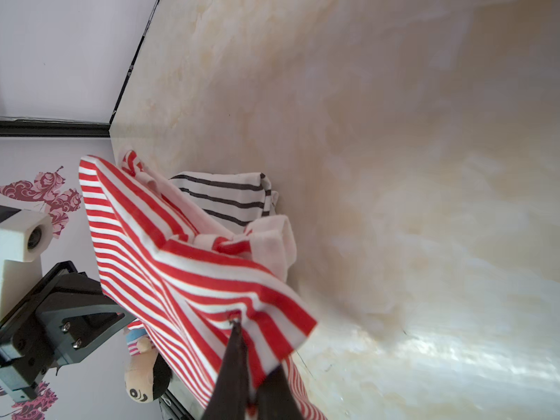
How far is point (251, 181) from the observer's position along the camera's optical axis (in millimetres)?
221

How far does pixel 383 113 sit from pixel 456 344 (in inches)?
5.50

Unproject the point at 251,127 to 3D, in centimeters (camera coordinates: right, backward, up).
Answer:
(-3.1, -24.2, 8.2)

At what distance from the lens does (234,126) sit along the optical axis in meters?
0.260

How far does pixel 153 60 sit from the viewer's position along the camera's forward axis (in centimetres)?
37.3

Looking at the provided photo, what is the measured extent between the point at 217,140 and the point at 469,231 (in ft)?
0.817

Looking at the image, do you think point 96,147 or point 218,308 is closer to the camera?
point 218,308

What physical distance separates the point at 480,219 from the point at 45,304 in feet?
1.085

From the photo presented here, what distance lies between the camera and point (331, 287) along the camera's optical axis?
8.29 inches

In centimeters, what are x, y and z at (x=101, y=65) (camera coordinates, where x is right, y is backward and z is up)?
(-39.1, -46.1, 29.7)

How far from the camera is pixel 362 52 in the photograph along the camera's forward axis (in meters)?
0.161

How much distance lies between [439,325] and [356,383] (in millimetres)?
91

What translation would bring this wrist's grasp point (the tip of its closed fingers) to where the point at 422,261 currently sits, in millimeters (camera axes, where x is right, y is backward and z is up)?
(101, -67, 17)

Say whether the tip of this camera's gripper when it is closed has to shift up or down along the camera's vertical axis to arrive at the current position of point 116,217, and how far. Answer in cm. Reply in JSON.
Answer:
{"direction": "up", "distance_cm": 4.2}

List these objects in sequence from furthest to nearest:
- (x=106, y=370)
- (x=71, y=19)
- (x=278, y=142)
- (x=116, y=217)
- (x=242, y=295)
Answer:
1. (x=106, y=370)
2. (x=71, y=19)
3. (x=278, y=142)
4. (x=116, y=217)
5. (x=242, y=295)

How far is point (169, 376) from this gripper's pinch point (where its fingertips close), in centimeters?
63.1

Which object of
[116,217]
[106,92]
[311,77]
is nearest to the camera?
[116,217]

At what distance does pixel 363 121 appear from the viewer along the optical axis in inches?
6.66

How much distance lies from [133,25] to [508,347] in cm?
61.3

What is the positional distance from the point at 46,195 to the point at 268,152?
0.707m

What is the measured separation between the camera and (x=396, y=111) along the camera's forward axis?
156mm

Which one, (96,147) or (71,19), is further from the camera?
(96,147)

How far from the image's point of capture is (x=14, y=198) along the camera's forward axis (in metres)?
0.521

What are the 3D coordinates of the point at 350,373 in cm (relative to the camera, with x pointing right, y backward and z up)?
(5.8, -21.3, -12.9)

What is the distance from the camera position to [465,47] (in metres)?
0.131

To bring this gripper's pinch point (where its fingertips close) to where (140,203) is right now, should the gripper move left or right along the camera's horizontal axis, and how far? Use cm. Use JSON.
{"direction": "left", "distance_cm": 6.5}

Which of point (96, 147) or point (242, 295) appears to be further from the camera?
point (96, 147)
